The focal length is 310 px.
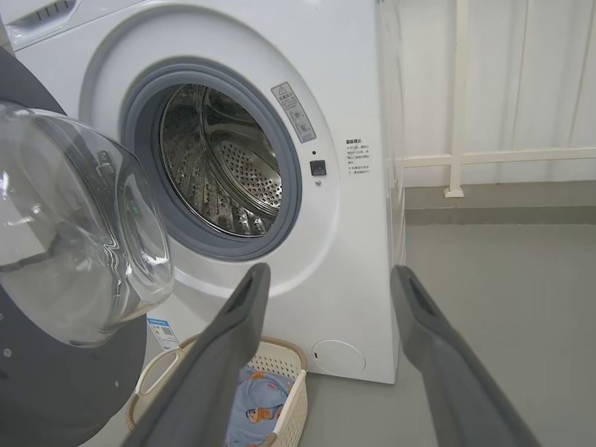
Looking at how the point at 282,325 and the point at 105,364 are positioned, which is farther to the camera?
the point at 282,325

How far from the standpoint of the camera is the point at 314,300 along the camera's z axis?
1.719ft

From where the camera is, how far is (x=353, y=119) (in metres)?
0.367

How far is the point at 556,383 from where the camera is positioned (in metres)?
0.513

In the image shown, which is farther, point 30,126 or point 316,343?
point 316,343

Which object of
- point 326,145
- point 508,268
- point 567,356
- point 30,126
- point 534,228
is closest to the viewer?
point 30,126

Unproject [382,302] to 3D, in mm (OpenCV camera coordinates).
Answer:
(134, 126, 477)

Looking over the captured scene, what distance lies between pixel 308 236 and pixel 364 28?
293mm

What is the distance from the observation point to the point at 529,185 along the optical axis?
1.136m

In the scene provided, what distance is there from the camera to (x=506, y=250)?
0.914 meters

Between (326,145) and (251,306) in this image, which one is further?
(326,145)

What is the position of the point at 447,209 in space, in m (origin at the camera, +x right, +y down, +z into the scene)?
(0.562, -0.052, 1.112)

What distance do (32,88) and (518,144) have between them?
4.283 ft

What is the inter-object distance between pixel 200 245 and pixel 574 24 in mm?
1235

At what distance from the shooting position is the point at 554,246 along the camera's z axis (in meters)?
0.884

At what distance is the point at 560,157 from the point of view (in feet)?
3.208

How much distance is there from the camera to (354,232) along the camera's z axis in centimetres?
43.7

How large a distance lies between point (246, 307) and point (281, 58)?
1.217 feet

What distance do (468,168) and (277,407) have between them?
3.683 ft

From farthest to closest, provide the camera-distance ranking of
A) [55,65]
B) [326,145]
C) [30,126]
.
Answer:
[55,65]
[326,145]
[30,126]

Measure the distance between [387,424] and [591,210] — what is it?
39.91 inches

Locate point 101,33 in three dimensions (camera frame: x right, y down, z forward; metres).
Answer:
(-0.274, -0.265, 0.430)

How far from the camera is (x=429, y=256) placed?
0.967 metres
